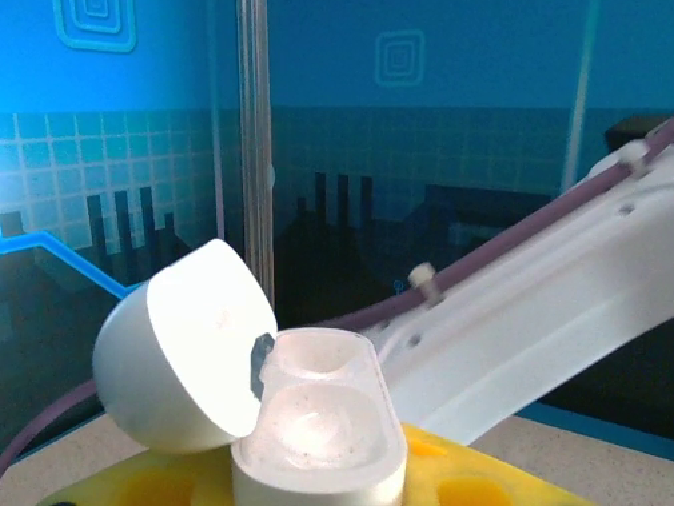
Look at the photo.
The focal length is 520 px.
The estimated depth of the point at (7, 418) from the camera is 60 cm.
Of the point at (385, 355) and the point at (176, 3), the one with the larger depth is the point at (176, 3).
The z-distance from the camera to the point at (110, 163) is 68 cm.
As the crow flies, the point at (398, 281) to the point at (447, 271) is 63 cm.
